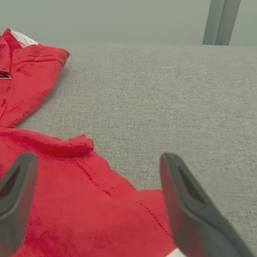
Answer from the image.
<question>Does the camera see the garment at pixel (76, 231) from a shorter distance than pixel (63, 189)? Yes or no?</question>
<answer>Yes.</answer>
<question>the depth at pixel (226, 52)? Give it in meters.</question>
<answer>0.446 m.</answer>
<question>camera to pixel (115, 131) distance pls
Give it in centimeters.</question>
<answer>Roughly 27.1 cm.</answer>
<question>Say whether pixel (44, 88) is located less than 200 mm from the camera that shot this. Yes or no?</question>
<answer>No.</answer>
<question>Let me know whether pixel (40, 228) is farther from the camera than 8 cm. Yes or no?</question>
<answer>Yes.</answer>
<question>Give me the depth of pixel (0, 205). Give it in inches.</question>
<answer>3.0 in.</answer>
